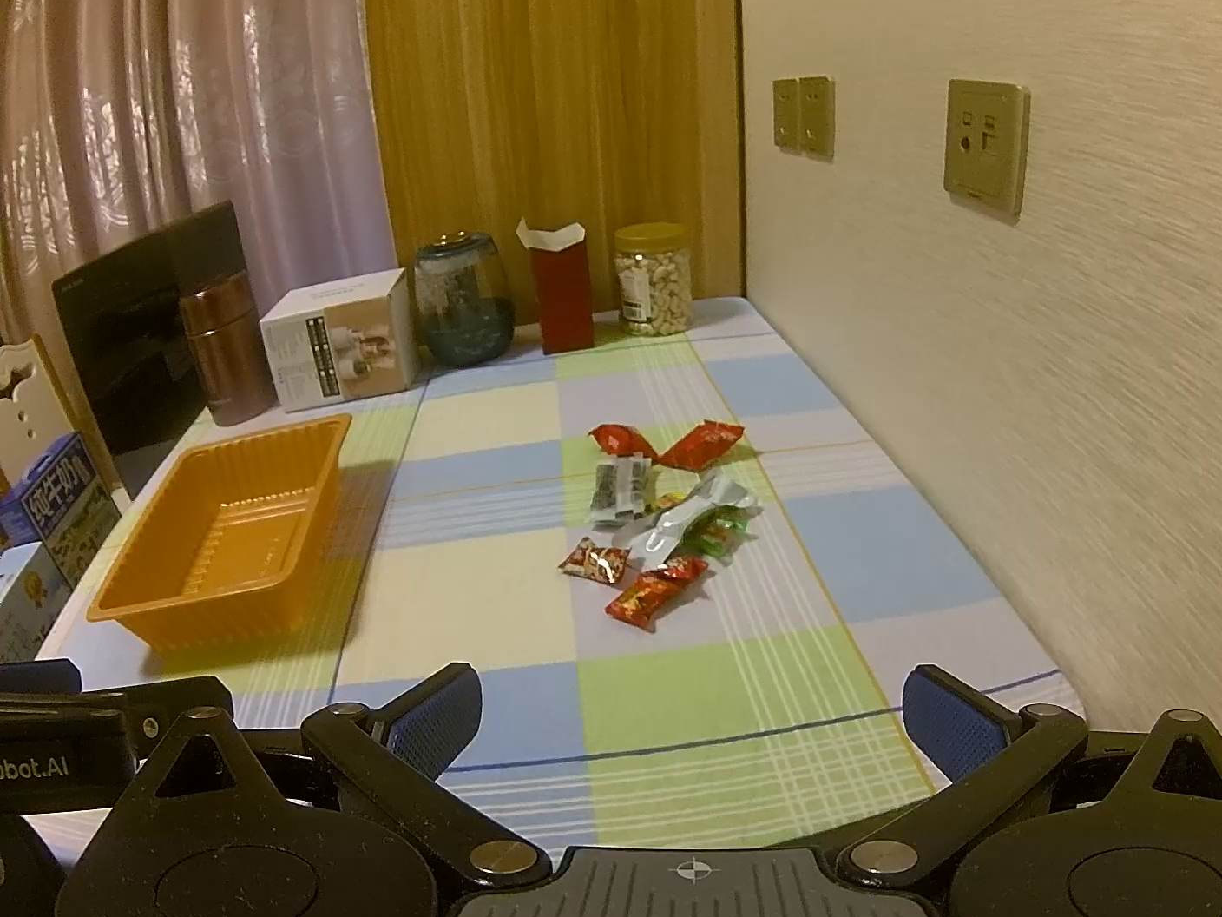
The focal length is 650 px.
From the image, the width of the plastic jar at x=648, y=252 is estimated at 9 cm.
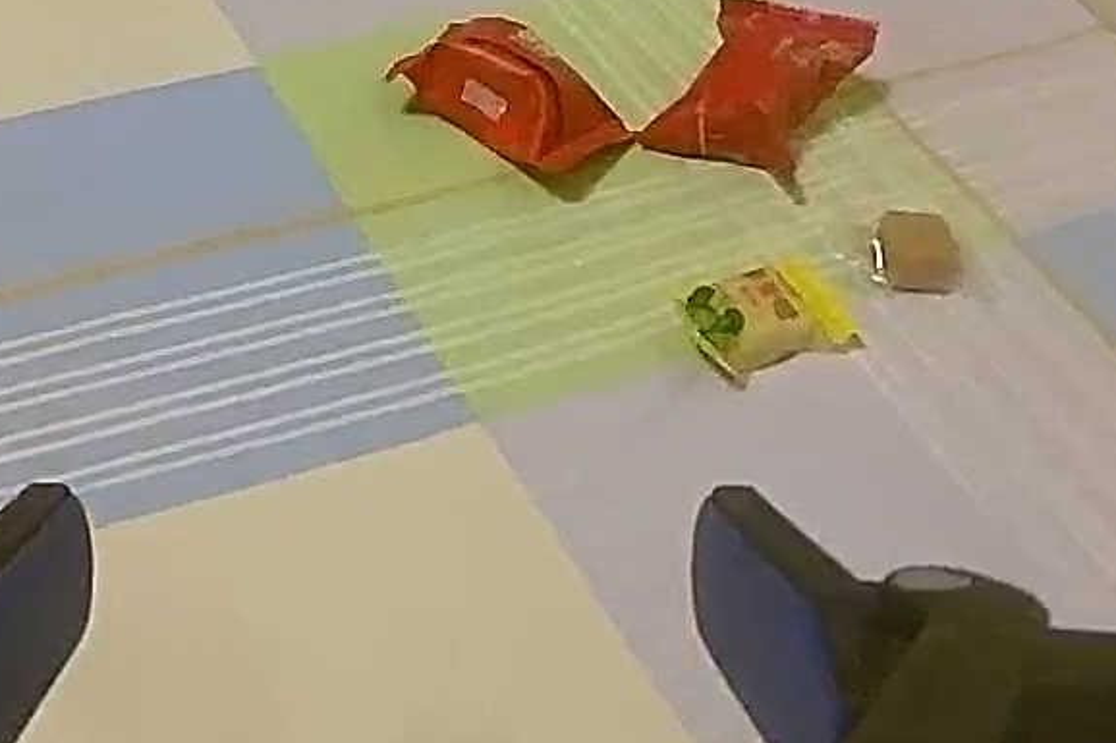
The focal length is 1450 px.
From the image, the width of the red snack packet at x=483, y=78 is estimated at 3 cm.
